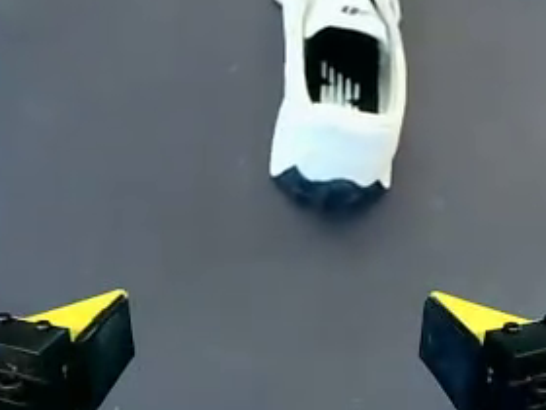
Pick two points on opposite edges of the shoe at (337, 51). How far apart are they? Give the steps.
Actual size ≈ 7.9 cm
Opposite edges: (284, 51), (401, 52)
Size in pixels = √((401 - 284)² + (52 - 51)²) = 117 px
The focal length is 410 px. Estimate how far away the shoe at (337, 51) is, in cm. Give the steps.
Depth = focal length × actual size / size in pixels = 410 × 7.9 / 117 = 27.7 cm
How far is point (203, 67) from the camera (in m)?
0.349
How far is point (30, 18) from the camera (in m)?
0.375
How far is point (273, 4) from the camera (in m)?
0.365
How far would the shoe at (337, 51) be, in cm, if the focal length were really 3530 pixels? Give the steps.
Depth = focal length × actual size / size in pixels = 3530 × 7.9 / 117 = 238.4 cm
